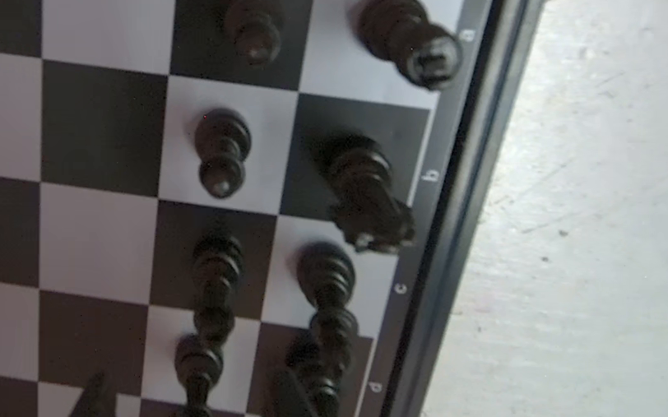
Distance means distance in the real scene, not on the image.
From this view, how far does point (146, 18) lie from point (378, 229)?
0.188 feet

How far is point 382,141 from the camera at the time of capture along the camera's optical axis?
12.3 centimetres

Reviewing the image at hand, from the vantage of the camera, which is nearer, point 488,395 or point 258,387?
point 258,387

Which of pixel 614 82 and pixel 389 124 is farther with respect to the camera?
pixel 614 82

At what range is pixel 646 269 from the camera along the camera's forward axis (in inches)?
6.81

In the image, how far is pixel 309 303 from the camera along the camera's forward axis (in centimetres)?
13.9

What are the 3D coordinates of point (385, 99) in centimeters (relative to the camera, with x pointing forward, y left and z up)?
(11.8, -1.0, 2.1)

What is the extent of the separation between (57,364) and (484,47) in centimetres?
12.2

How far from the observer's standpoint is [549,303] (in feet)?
0.57

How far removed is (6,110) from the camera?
0.346ft

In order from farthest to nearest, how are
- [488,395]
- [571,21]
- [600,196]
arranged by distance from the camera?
[488,395] > [600,196] > [571,21]

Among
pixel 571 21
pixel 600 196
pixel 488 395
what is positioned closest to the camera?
pixel 571 21

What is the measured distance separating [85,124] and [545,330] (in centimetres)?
13.4

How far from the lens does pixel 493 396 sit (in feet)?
0.62

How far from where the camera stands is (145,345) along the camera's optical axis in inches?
5.47

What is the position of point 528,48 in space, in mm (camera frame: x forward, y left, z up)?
(116, -36, 30)

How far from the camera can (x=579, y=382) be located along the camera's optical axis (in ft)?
0.62

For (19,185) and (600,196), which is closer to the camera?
(19,185)

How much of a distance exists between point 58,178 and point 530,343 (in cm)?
13.4

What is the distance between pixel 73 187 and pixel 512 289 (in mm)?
118

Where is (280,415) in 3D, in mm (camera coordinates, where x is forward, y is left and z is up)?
(88, 9, -28)

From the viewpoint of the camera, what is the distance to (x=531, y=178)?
15.6cm
